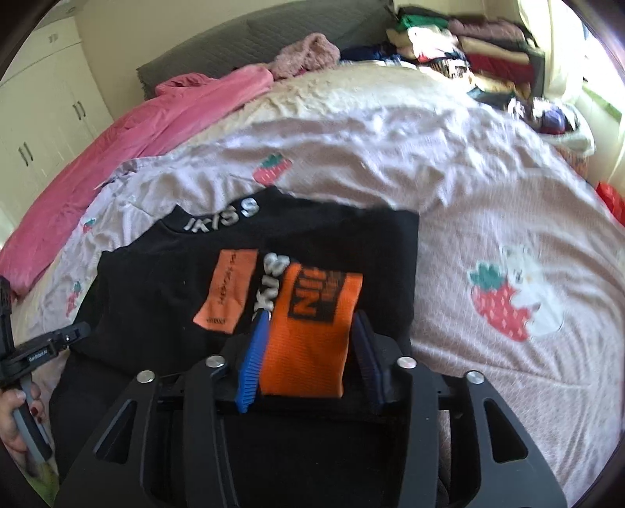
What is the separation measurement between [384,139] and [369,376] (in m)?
0.324

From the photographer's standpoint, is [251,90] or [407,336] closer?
[407,336]

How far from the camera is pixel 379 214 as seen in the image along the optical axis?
0.185 m

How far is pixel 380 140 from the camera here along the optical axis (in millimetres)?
306

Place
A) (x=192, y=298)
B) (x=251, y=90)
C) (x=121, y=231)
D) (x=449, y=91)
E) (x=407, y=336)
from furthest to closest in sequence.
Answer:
(x=251, y=90), (x=449, y=91), (x=121, y=231), (x=192, y=298), (x=407, y=336)

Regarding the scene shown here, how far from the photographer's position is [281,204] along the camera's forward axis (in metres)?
0.238

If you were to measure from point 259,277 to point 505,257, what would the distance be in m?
0.205

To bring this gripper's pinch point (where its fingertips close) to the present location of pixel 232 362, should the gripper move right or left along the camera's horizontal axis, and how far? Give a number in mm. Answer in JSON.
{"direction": "left", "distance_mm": 30}

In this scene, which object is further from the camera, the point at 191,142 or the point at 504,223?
the point at 191,142

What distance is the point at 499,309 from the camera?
0.131m

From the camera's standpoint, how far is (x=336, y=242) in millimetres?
184

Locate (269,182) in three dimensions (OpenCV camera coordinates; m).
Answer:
(-0.050, -0.091, 0.282)

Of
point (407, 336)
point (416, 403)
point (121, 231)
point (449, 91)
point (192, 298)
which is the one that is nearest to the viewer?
point (416, 403)

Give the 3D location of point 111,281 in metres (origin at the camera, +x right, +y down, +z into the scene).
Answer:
(-0.231, 0.029, 0.206)

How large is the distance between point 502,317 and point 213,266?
0.777 feet

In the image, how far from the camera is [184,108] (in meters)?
0.648

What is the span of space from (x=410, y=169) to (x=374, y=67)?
3.682 feet

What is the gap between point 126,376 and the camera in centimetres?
14.5

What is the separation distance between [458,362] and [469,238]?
10.6cm

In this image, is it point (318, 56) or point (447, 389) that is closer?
point (447, 389)

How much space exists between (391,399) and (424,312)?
10.0 centimetres

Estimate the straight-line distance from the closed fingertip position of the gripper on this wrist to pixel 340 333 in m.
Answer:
0.018

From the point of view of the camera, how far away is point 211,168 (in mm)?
345

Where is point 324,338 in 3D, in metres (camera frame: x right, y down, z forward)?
(0.008, 0.048, 0.134)

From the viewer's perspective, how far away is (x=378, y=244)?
170 millimetres

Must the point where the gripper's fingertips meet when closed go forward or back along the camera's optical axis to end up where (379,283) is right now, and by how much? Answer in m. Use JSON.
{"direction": "forward", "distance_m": 0.024}

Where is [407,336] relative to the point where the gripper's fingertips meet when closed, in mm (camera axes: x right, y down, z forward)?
(57, 11, 0)
